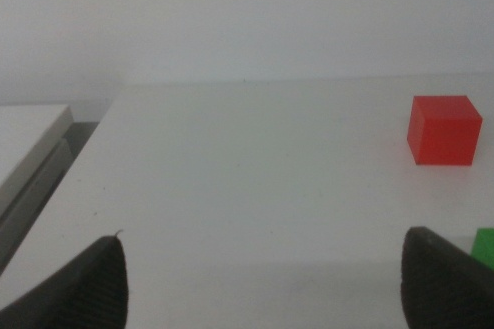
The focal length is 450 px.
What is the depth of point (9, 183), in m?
0.452
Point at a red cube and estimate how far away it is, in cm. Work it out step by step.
Location: (445, 122)
Opposite edges: (409, 129), (479, 131)
Size in pixels = √((479 - 409)² + (131 - 129)²) = 70 px
True size ≈ 6.3 cm
Distance from the camera = focal length · true size / size in pixels = 450 · 6.3 / 70 = 40.5 cm
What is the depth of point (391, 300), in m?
0.304
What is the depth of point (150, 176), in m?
0.448
